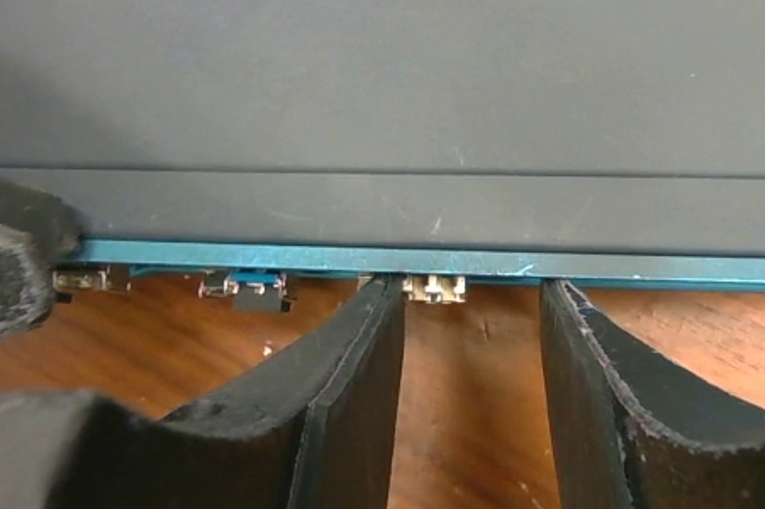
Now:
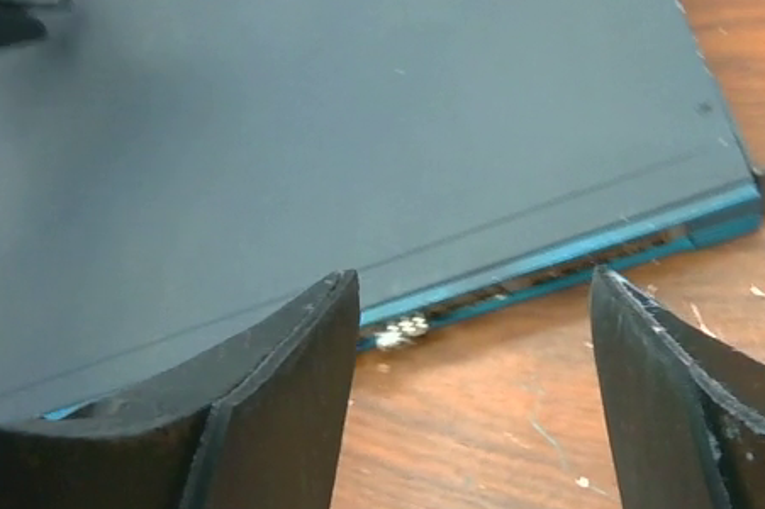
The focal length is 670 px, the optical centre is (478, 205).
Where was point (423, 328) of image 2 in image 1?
[455, 298]
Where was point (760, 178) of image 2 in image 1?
out of view
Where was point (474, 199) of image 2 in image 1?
[627, 116]
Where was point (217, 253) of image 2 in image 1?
[99, 41]
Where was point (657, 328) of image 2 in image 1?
on the gripper
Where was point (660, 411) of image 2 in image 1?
on the gripper
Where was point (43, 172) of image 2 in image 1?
out of view
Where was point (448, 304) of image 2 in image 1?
[521, 282]
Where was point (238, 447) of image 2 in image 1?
on the gripper
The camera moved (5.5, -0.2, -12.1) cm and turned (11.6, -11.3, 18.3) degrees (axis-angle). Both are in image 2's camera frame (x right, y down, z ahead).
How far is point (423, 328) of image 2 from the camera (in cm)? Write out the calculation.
Match in image 1: (455, 298)
Lens distortion: small
Without the rotation = (455, 298) rotated by (-11.6, 11.3, -18.3) degrees = (644, 424)
Shift in x = 644 − 423 = 221 px
Pixels from centre = 644 − 478 = 166 px
Depth = (focal length × move right − pixels from centre × move ahead) / shift = (670 × 5.5 − 166 × (-12.1)) / 221 = (3685 − (-2008.6)) / 221 = 5693.6 / 221 = 25.8 cm
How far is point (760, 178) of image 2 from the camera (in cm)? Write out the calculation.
Match in image 1: out of view, so can't triangulate
Depth by eye ≈ 21.9 cm
